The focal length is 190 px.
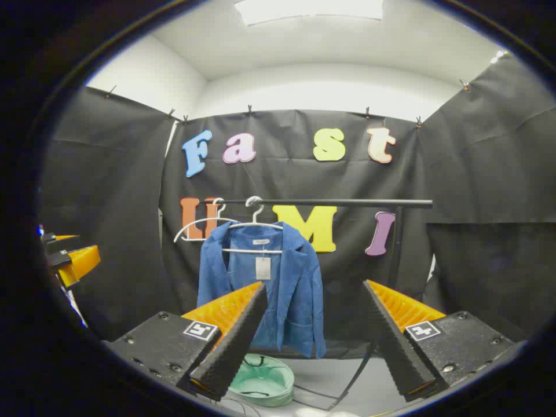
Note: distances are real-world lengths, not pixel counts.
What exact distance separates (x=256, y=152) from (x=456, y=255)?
4.303 ft

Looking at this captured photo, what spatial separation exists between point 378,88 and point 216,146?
1454 mm

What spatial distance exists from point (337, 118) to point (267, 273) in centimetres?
113.8

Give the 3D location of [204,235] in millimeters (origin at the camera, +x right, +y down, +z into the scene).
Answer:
(-458, 180, 1066)

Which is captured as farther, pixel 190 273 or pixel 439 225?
pixel 190 273

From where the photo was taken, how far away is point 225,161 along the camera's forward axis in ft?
3.73

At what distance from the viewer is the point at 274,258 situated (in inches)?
23.15

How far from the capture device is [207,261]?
1.948 feet

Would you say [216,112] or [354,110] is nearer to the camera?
[354,110]

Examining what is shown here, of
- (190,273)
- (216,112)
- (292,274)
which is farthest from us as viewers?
(216,112)

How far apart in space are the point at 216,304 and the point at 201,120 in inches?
60.28

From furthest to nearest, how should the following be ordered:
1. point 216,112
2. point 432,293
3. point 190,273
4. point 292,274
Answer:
point 216,112 > point 190,273 > point 432,293 > point 292,274

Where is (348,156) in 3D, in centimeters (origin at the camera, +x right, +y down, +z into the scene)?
(42.0, -37.1, 104.0)

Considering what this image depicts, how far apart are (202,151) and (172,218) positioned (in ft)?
1.81

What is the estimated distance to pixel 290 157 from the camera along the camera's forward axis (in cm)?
109.7

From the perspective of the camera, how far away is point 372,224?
932 millimetres

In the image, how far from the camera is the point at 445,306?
0.55 metres

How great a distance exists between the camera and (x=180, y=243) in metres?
1.12

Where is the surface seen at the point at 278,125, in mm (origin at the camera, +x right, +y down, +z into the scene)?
(-17, -619, 1127)

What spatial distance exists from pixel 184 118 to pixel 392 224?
1.81 metres

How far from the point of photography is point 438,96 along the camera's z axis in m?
0.95

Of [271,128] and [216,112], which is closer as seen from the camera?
[271,128]

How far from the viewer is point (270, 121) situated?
44.90 inches
